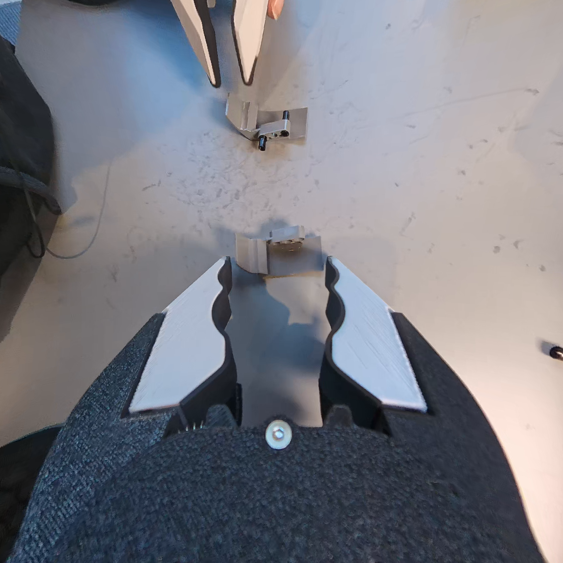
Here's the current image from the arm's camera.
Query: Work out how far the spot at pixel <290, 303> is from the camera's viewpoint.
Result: 15.5 centimeters
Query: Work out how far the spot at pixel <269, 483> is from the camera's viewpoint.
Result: 4.5 centimeters
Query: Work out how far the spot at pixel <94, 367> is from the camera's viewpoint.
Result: 16.0 centimeters
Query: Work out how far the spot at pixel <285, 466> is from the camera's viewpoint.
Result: 4.7 centimeters
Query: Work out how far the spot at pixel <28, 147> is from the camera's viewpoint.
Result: 16.8 centimeters
